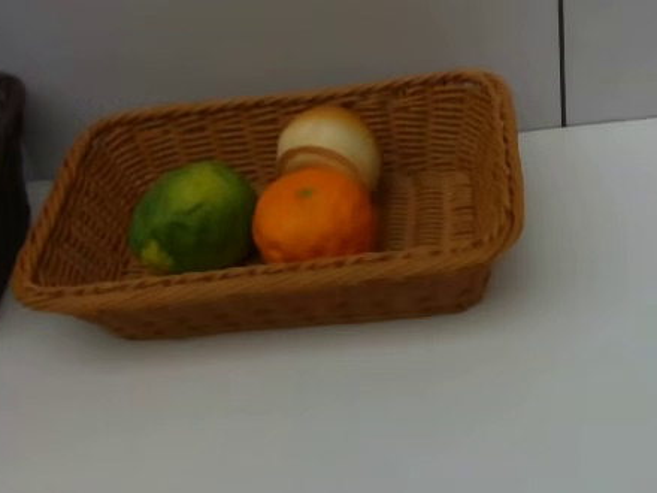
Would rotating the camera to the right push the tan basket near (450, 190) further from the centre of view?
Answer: no
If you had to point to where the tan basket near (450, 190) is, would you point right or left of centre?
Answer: right
